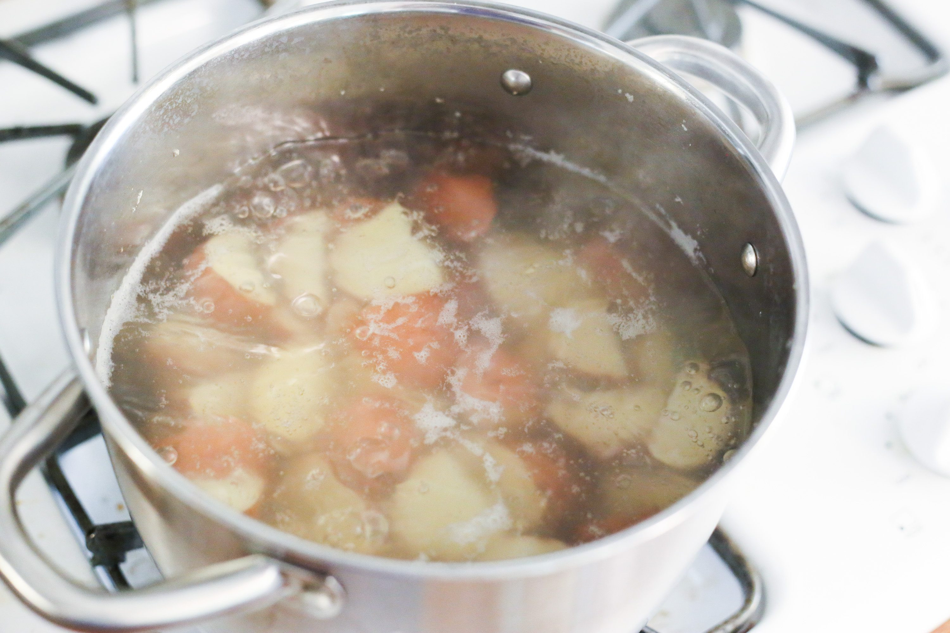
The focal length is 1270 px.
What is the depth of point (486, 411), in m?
0.419
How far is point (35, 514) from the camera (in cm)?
40.0
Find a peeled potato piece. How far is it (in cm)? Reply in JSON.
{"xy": [607, 416], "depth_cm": 42.3}
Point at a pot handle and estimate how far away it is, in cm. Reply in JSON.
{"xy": [732, 86], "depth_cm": 42.0}
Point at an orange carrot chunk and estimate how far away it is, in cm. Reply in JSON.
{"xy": [408, 339], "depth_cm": 44.0}
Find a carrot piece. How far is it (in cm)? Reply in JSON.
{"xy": [216, 448], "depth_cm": 39.9}
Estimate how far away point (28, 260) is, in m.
0.449
